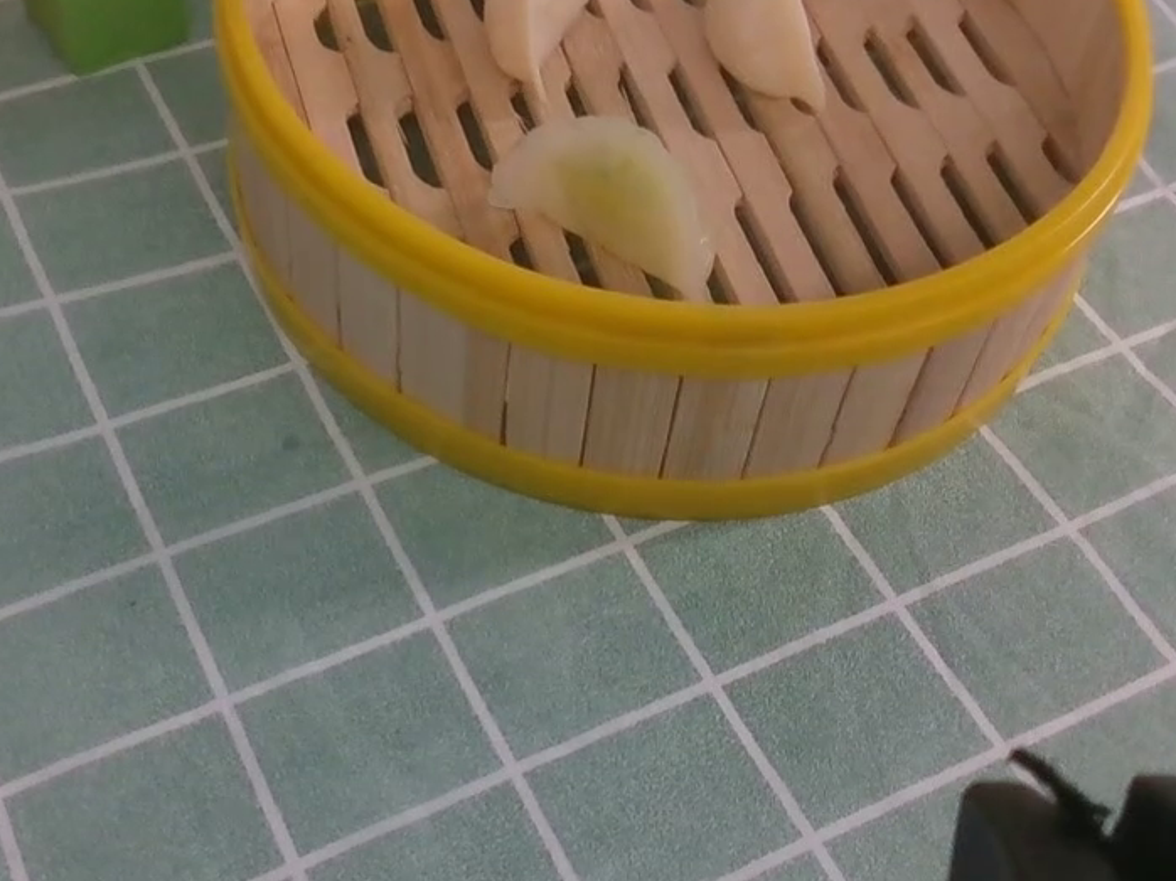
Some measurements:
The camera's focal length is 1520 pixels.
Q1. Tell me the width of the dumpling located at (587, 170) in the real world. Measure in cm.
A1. 2.7 centimeters

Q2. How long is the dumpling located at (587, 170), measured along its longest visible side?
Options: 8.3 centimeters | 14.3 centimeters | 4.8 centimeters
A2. 4.8 centimeters

